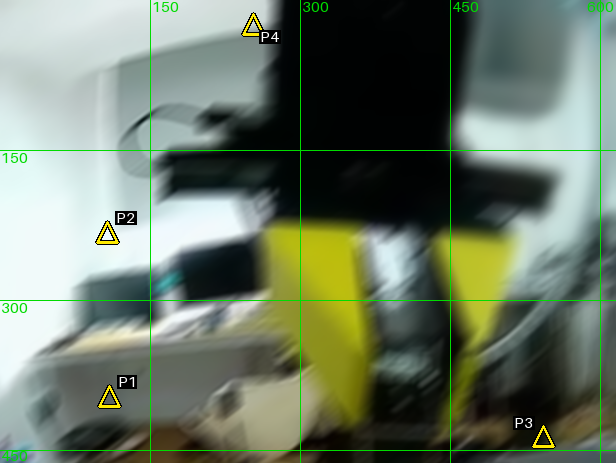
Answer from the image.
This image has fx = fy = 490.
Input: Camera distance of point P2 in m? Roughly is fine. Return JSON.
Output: {"estimate_m": 3.1}
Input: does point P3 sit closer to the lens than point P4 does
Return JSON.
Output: {"estimate": true}
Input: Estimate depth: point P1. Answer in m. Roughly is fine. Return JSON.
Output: {"estimate_m": 3.1}
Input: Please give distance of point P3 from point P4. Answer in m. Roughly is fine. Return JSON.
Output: {"estimate_m": 3.0}
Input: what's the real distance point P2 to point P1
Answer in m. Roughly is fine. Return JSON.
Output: {"estimate_m": 1.1}
